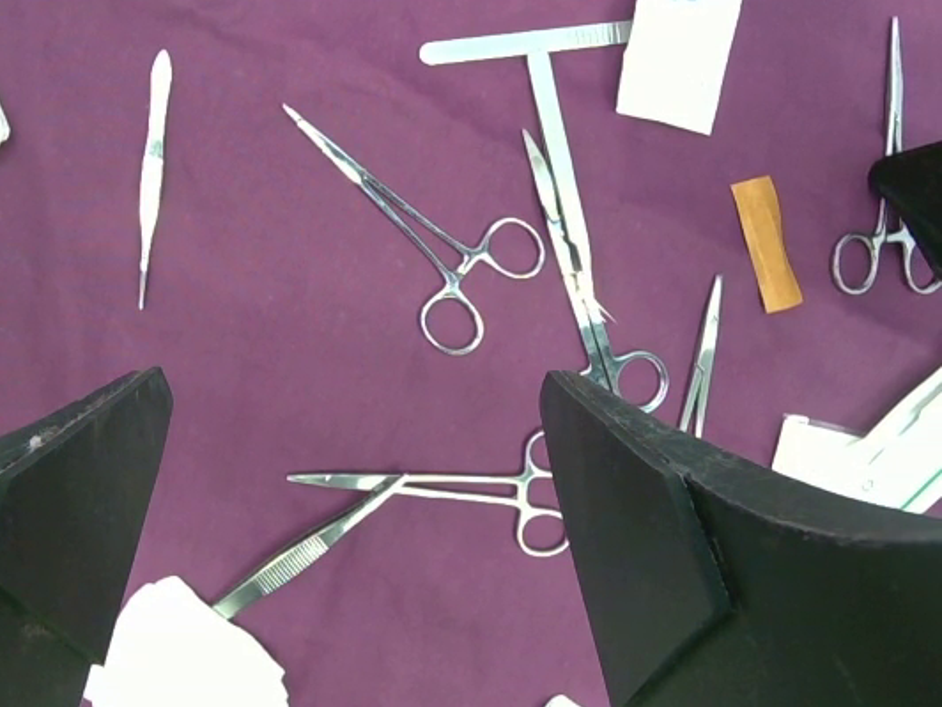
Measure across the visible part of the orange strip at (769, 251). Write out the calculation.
True span ≈ 6.1 cm
Edge pixels: (751, 179), (785, 309)
Span in pixels = √((785 - 751)² + (309 - 179)²) = 134 px
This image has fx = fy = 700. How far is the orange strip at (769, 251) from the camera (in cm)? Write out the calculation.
Distance from the camera = focal length × true span / span in pixels = 700 × 6.1 / 134 = 31.9 cm
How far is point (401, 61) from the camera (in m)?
0.284
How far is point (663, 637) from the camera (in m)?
0.088
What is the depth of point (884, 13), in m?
0.312
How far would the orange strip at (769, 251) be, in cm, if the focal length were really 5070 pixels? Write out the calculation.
Distance from the camera = focal length × true span / span in pixels = 5070 × 6.1 / 134 = 230.8 cm
